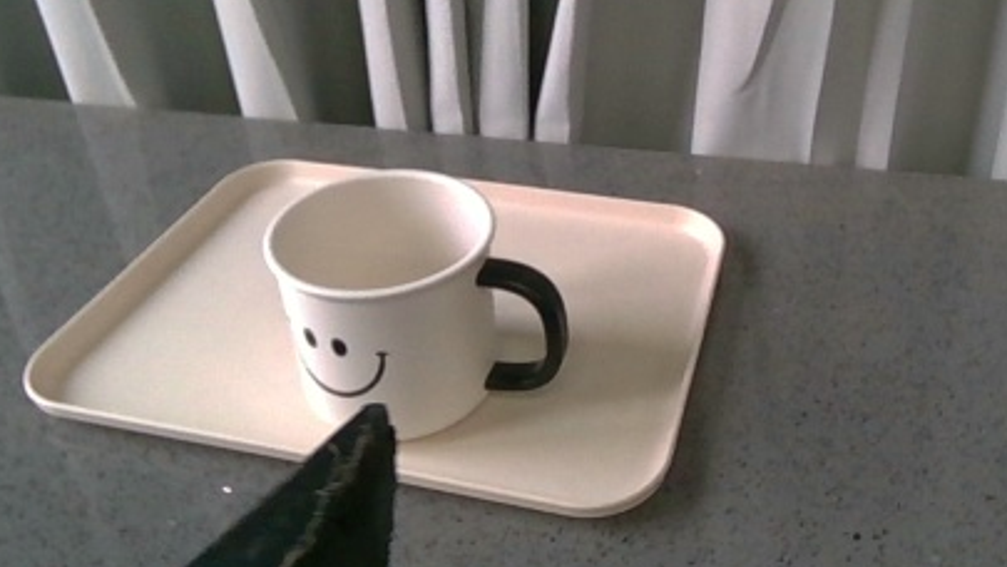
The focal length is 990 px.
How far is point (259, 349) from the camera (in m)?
0.482
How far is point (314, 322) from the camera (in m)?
0.387
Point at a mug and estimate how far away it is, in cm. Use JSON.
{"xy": [384, 267], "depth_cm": 46.6}
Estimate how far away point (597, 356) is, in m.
0.476
